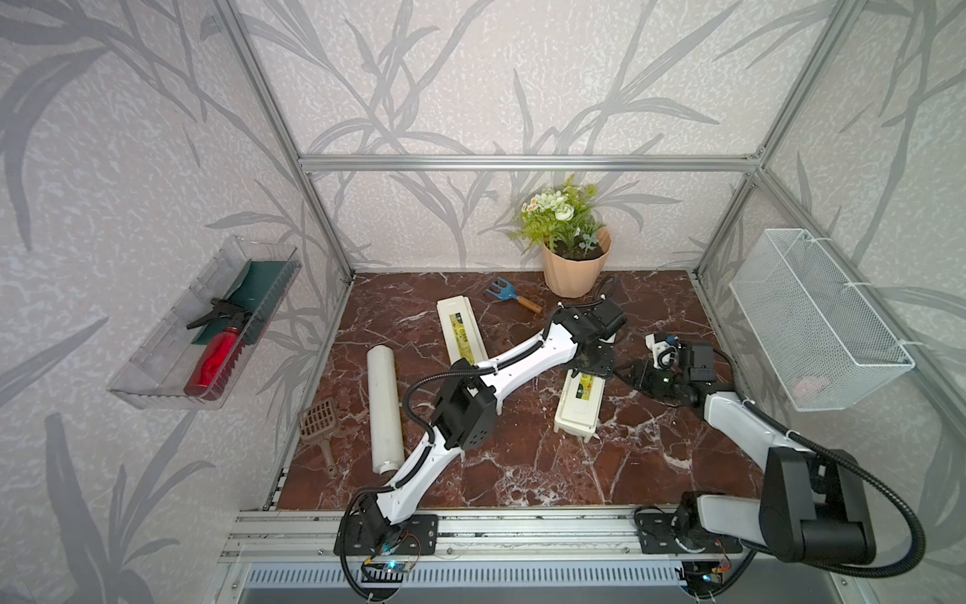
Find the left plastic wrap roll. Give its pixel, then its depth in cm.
(385, 407), 88.3 cm
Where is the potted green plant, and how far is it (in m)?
(576, 254), 1.111 m
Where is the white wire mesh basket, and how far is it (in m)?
(806, 345), 0.870 m
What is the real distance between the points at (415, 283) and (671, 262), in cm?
85.9
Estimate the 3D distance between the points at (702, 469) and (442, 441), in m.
0.618
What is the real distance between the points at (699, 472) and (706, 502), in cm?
22.2
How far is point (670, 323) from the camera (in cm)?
110.1
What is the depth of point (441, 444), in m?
0.593
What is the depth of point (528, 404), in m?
0.936
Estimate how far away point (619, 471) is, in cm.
83.4
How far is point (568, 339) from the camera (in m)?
0.630
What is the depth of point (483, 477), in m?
0.830
